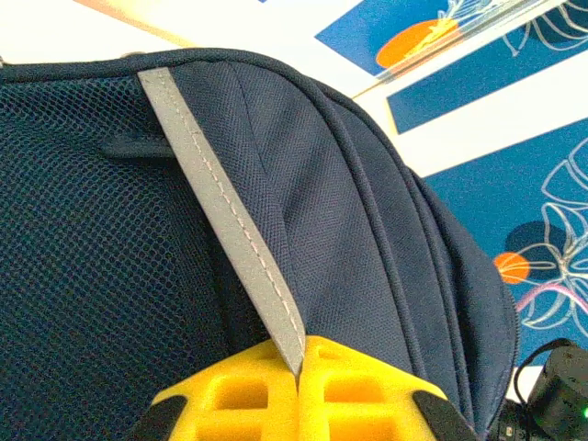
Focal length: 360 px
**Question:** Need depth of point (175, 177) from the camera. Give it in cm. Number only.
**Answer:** 9.3

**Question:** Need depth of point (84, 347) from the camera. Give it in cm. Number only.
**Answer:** 8.6

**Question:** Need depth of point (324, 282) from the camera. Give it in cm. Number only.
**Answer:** 10.6

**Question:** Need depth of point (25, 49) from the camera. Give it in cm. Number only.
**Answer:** 36.6

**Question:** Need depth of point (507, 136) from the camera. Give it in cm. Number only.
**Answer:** 70.3

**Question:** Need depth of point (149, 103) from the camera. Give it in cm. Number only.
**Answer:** 9.2

